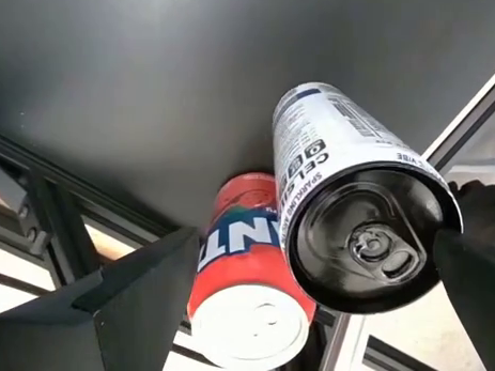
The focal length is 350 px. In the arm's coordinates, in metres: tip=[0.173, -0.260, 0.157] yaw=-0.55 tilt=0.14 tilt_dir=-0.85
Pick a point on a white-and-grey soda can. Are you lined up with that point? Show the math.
White-and-grey soda can: pixel (367, 221)
Going straight down, the gripper lands at: (315, 239)
Error right in the picture ≈ 0.016 m
Error up in the picture ≈ 0.007 m
Picture right, in the arm's axes = (cos(yaw), sin(yaw)) = (cos(-0.55), sin(-0.55)) = (0.853, -0.523)
Picture up, in the arm's axes = (-sin(yaw), cos(yaw)) = (0.523, 0.853)
Move = error right × picture right + error up × picture up = 0.016 × (0.853, -0.523) + 0.007 × (0.523, 0.853) = (0.017, -0.002) m
New position = tip + move = (0.173, -0.260) + (0.017, -0.002) = (0.190, -0.262) m
Distance to move = √(0.017² + (-0.002)²) = 0.017 m
Lined up (within 0.02 m)? 0.017 < 0.02, so yes
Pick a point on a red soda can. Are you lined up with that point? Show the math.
Red soda can: pixel (250, 297)
Going straight down, the gripper lands at: (315, 239)
Error right in the picture ≈ -0.022 m
Error up in the picture ≈ -0.047 m
Picture right, in the arm's axes = (cos(yaw), sin(yaw)) = (cos(-0.55), sin(-0.55)) = (0.853, -0.523)
Picture up, in the arm's axes = (-sin(yaw), cos(yaw)) = (0.523, 0.853)
Move = error right × picture right + error up × picture up = -0.022 × (0.853, -0.523) + (-0.047) × (0.523, 0.853) = (-0.043, -0.029) m
New position = tip + move = (0.173, -0.260) + (-0.043, -0.029) = (0.130, -0.289) m
Distance to move = √((-0.043)² + (-0.029)²) = 0.052 m
Lined up (within 0.02 m)? 0.052 ≥ 0.02, so no
